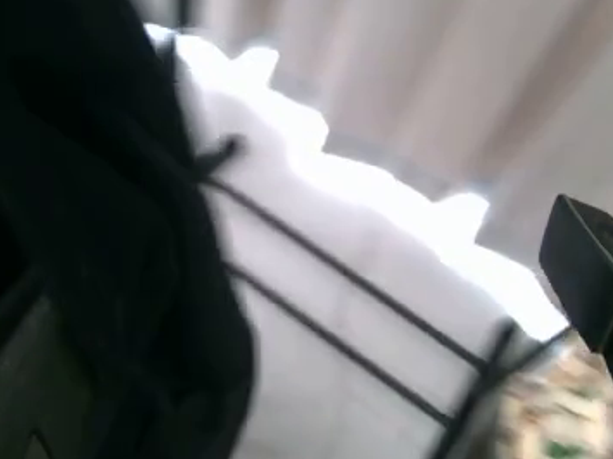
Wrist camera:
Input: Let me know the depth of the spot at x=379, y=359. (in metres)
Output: 1.099 metres
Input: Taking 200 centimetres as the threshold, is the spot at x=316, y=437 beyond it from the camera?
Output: no
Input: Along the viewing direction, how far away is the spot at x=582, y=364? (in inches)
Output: 22.6 inches
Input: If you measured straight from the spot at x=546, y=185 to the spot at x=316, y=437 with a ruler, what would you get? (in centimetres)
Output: 61.8 centimetres
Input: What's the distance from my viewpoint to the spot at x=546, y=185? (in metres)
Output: 1.014 metres
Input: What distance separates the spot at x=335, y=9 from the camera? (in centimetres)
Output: 106.5 centimetres
